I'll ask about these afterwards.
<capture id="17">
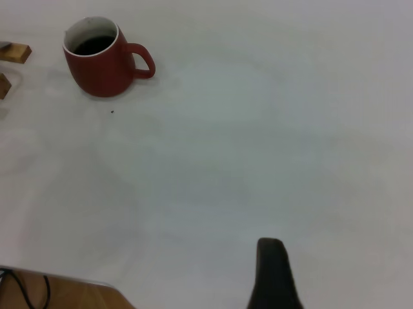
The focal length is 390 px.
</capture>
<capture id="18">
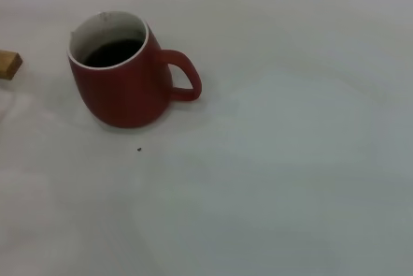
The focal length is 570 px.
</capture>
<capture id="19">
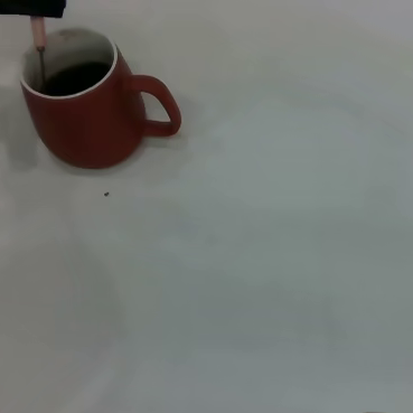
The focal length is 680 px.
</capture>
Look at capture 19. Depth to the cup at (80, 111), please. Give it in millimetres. about 537 mm
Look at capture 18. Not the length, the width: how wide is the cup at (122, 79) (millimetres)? about 92 mm
